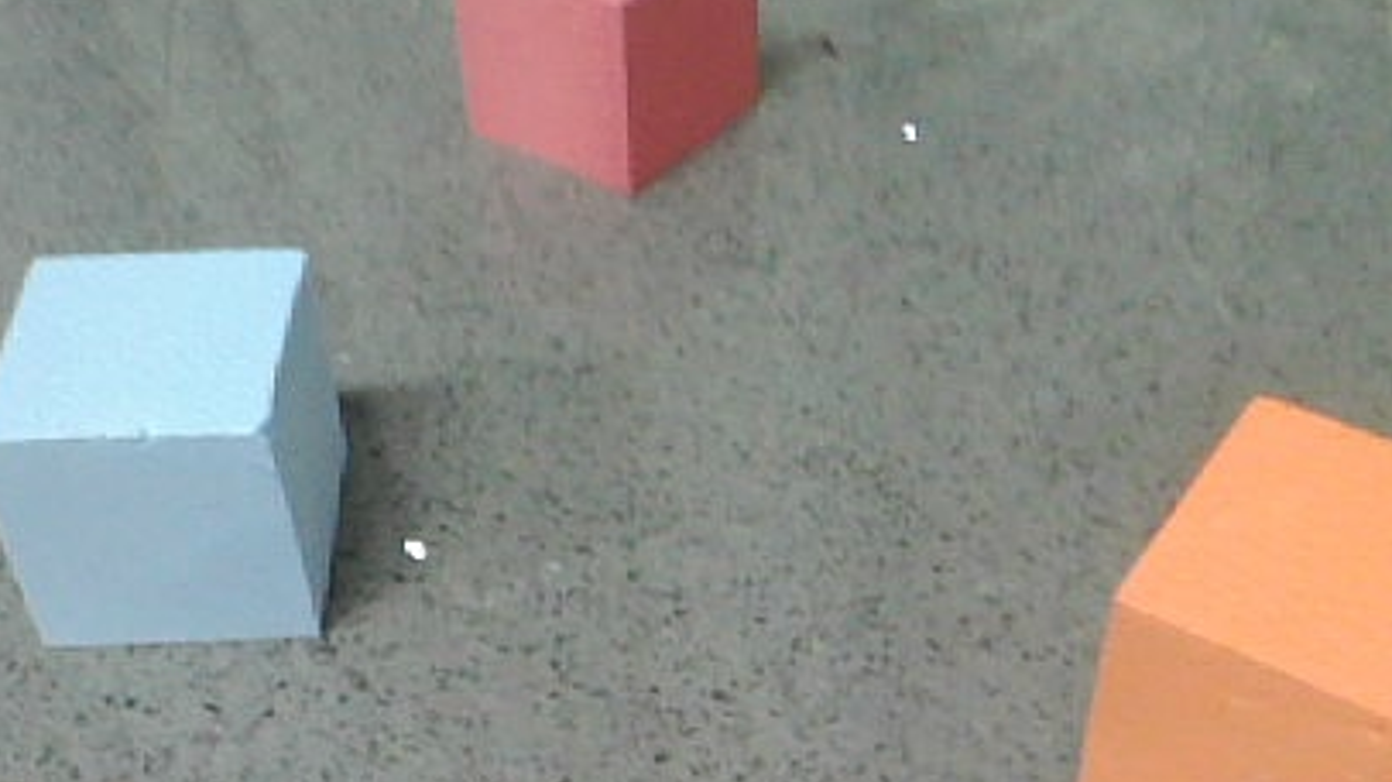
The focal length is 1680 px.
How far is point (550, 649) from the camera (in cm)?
35.2
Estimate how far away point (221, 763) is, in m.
0.338
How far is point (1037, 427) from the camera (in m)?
0.389
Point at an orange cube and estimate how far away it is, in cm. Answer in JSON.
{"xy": [1335, 677], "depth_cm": 25.5}
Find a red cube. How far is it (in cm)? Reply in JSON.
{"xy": [605, 22], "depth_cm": 43.4}
